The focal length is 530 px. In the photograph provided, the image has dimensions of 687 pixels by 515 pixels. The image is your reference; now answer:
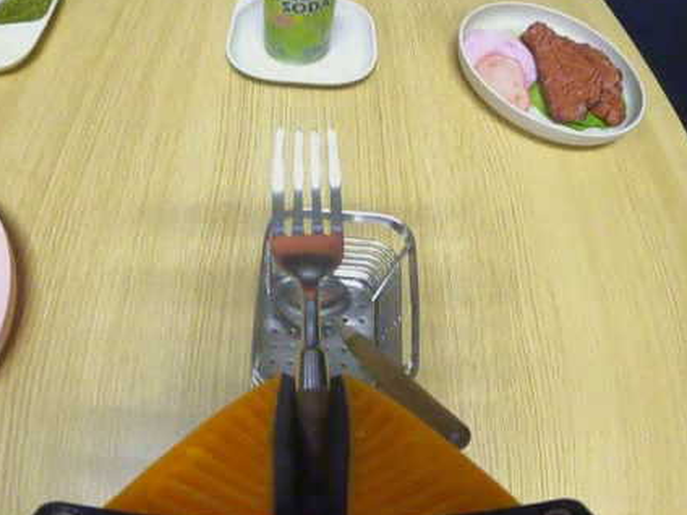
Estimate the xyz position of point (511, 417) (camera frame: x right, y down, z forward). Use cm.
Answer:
(10.5, 11.9, 31.2)

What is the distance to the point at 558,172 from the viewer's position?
413 millimetres

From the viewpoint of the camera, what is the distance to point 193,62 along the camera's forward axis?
434mm

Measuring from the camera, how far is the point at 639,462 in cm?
30.0

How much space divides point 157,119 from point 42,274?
173mm

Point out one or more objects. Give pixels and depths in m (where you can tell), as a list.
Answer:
- metal fork (308,248): 0.163 m
- spoon handle (409,389)
- wire cutlery holder (384,276)

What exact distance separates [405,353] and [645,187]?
27.9cm

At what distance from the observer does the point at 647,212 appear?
40.3cm

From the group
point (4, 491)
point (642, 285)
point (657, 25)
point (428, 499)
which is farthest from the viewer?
point (657, 25)

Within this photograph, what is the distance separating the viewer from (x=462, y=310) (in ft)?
1.138

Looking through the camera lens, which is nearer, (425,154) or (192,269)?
(192,269)

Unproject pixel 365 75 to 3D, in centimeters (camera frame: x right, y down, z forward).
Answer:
(2.1, -18.4, 44.4)

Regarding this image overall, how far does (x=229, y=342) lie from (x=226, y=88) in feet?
0.815

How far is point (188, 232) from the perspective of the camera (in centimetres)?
35.4

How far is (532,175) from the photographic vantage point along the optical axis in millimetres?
408

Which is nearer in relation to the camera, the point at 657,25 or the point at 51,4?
the point at 51,4

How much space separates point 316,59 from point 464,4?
21.6cm

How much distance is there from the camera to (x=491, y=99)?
1.371 ft
